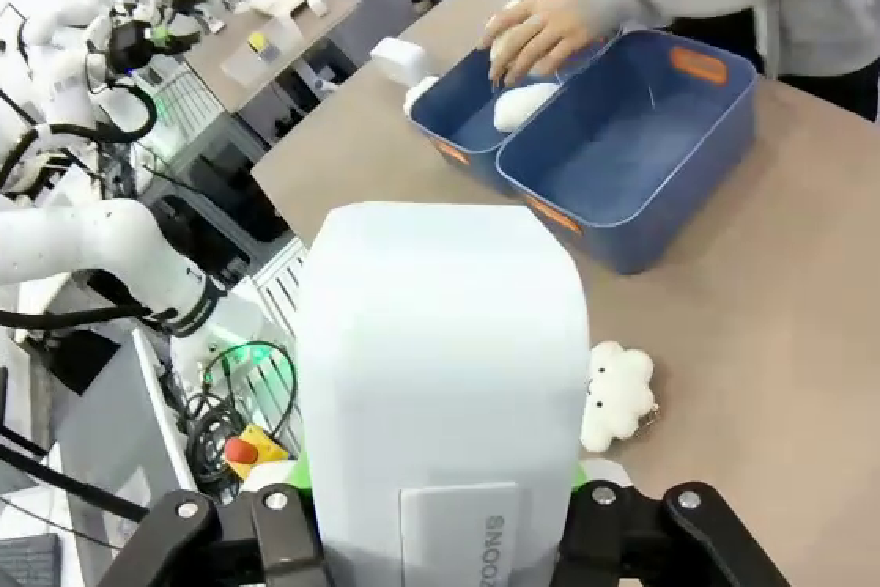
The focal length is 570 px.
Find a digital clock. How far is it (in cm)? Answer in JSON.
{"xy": [446, 359], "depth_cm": 8.9}
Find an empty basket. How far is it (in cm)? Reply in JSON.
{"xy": [650, 239], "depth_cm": 53.1}
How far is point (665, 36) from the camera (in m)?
0.608
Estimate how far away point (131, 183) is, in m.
1.931
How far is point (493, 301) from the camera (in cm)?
9.2
